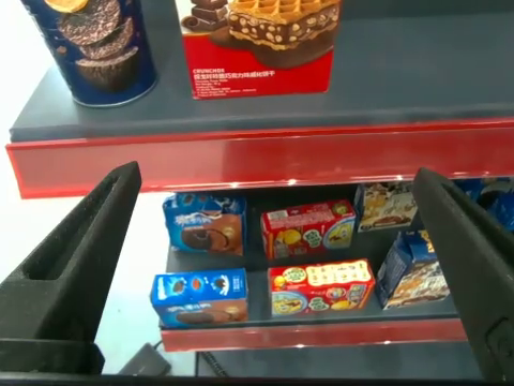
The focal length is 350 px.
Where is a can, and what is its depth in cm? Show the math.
Location: (92, 30)
Edge pixels: (52, 56), (144, 36)
Apparent span = √((144 - 52)² + (56 - 36)²) = 94 px
Physical span ≈ 6.2 cm
Depth = focal length × physical span / apparent span = 350 × 6.2 / 94 = 23.1 cm
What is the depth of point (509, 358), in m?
0.080
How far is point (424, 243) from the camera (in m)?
0.462
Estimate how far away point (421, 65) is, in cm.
26.8
